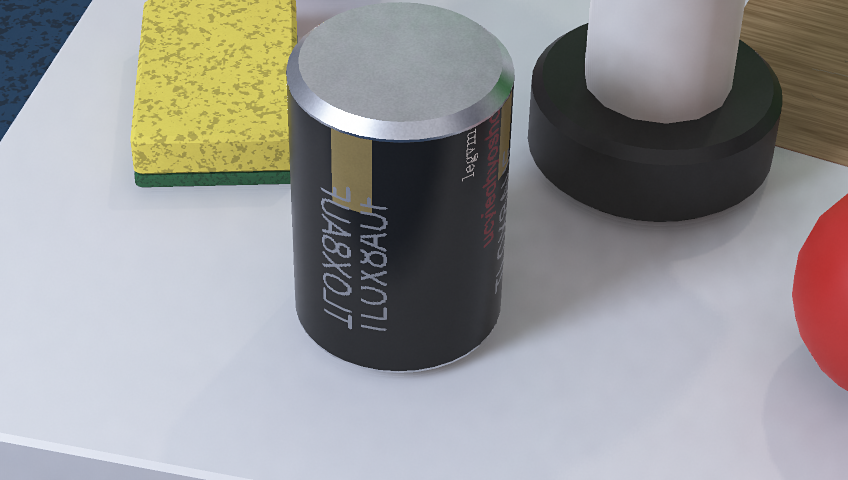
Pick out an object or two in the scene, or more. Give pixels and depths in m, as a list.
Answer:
- sponge (213, 93): 0.728 m

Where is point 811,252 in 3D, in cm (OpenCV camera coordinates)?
(12.9, 0.4, 61.9)

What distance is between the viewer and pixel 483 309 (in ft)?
2.109

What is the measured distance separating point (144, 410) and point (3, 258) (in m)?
0.098

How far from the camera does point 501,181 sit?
0.614 meters

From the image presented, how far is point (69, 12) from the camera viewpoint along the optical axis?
2.284m

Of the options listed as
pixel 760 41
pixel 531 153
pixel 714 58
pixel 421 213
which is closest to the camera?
pixel 421 213

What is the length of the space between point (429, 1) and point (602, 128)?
155mm

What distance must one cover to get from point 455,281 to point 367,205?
0.152ft

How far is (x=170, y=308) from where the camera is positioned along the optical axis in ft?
2.201

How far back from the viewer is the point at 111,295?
0.675 metres

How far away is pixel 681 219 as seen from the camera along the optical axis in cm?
70.5

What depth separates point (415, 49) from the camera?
0.605 metres

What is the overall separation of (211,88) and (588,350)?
0.614ft

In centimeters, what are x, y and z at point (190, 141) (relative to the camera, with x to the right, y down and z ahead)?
(-8.9, -3.7, 70.8)

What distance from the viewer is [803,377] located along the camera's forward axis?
650 millimetres

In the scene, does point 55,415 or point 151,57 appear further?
point 151,57

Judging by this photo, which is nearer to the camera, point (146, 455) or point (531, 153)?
point (146, 455)
